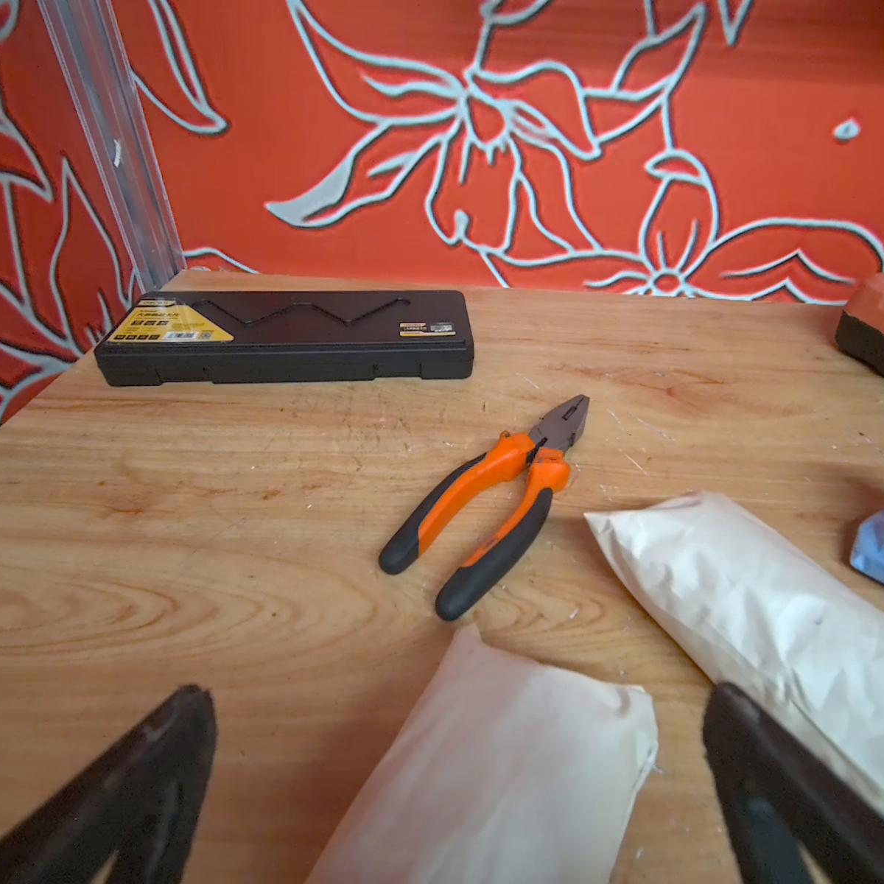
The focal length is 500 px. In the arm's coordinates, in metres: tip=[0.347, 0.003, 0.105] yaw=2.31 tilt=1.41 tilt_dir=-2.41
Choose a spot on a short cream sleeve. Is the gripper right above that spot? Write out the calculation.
Short cream sleeve: at (496, 773)
Going straight down, the gripper lands at: (454, 809)
Error right in the picture ≈ 0.011 m
Error up in the picture ≈ 0.008 m
Picture right, in the arm's axes = (cos(yaw), sin(yaw)) = (cos(2.31), sin(2.31)) = (-0.674, 0.739)
Picture up, in the arm's axes = (-sin(yaw), cos(yaw)) = (-0.739, -0.674)
Move = error right × picture right + error up × picture up = 0.011 × (-0.674, 0.739) + 0.008 × (-0.739, -0.674) = (-0.013, 0.003) m
Goal = tip + move = (0.347, 0.003) + (-0.013, 0.003) = (0.334, 0.006) m
Distance to move = √((-0.013)² + 0.003²) = 0.013 m
Lined up (within 0.02 m)? 0.013 < 0.02, so yes
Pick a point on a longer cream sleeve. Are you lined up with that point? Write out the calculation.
Longer cream sleeve: at (813, 650)
Going straight down, the gripper lands at: (454, 809)
Error right in the picture ≈ 0.113 m
Error up in the picture ≈ 0.041 m
Picture right, in the arm's axes = (cos(yaw), sin(yaw)) = (cos(2.31), sin(2.31)) = (-0.674, 0.739)
Picture up, in the arm's axes = (-sin(yaw), cos(yaw)) = (-0.739, -0.674)
Move = error right × picture right + error up × picture up = 0.113 × (-0.674, 0.739) + 0.041 × (-0.739, -0.674) = (-0.106, 0.056) m
Goal = tip + move = (0.347, 0.003) + (-0.106, 0.056) = (0.241, 0.059) m
Distance to move = √((-0.106)² + 0.056²) = 0.120 m
Lined up (within 0.02 m)? 0.120 ≥ 0.02, so no
